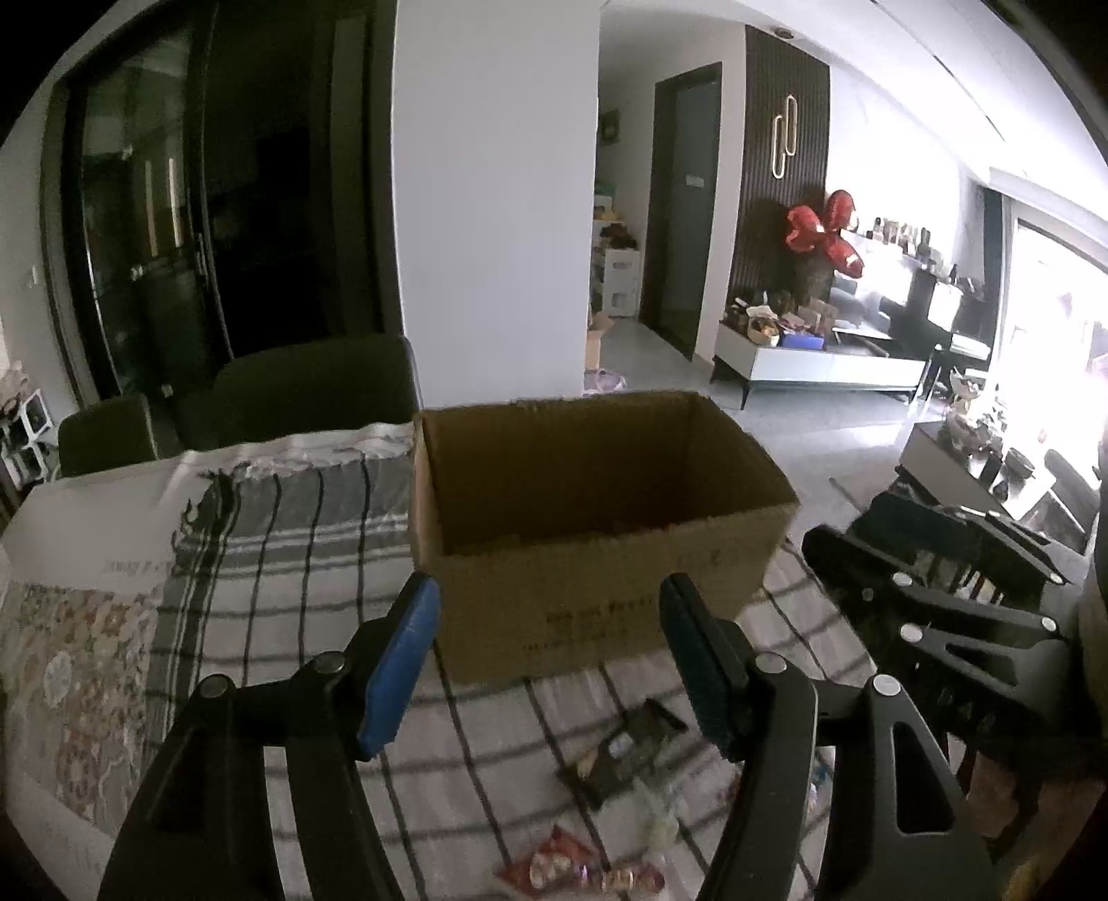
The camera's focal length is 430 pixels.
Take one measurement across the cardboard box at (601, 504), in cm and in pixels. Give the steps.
True size ≈ 19.5 cm
Endpoints: (592, 398), (616, 656)
Size in pixels = √((616 − 592)² + (656 − 398)²) = 259 px
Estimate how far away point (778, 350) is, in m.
1.958
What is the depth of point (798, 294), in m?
2.115
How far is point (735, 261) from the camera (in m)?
2.044
